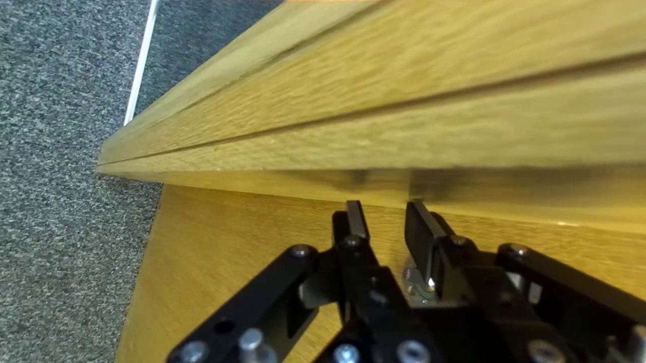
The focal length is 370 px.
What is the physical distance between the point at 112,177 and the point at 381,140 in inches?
42.24

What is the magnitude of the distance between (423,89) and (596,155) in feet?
0.136

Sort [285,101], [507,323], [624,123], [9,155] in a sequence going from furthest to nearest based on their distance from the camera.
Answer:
[9,155] → [285,101] → [507,323] → [624,123]

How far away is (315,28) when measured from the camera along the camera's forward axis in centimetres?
14.2

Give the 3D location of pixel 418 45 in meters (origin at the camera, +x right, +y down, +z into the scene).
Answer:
(0.024, -0.036, 0.095)

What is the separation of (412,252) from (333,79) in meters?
0.074

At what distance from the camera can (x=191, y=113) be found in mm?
273

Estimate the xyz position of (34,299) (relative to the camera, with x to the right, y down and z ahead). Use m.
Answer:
(-0.708, 0.285, 0.902)

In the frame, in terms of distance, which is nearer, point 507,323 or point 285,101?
point 507,323

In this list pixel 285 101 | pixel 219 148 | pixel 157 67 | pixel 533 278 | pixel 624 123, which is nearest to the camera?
pixel 624 123

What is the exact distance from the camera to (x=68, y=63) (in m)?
0.934

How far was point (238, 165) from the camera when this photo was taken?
17.9 cm

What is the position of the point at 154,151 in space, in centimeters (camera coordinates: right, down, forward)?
(-16.7, -3.1, 36.2)

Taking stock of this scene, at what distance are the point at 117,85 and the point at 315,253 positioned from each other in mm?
1083

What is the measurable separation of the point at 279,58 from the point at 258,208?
0.908 ft

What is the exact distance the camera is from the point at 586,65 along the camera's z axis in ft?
0.212

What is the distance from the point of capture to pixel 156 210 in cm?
106.2

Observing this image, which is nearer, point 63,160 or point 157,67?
point 63,160

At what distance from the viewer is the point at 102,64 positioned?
38.58 inches

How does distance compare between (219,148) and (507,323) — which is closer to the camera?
(507,323)

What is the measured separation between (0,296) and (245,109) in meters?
1.032

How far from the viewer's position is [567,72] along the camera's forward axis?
0.065 metres

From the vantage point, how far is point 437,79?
3.49 inches
